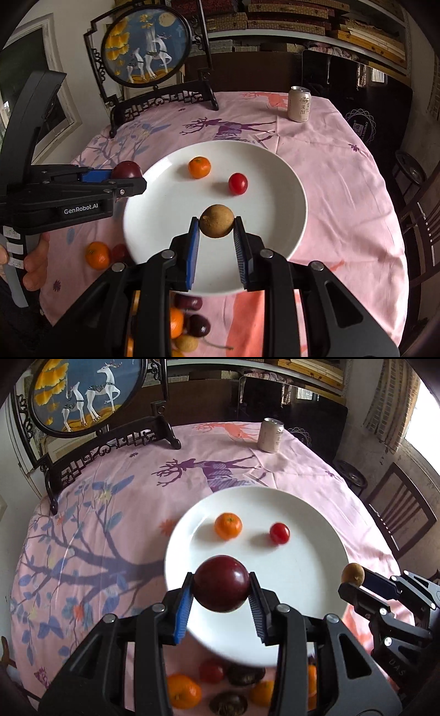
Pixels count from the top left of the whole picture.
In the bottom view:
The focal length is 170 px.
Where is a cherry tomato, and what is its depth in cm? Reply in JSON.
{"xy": [279, 533], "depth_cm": 22.6}
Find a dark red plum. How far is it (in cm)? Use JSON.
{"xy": [220, 583], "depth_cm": 9.9}
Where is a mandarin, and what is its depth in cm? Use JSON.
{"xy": [227, 526], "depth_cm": 22.1}
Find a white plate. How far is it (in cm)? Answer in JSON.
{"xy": [307, 578], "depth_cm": 21.2}
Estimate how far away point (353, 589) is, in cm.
10.3
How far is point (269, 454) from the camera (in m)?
0.403
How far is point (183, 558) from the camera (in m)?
0.208
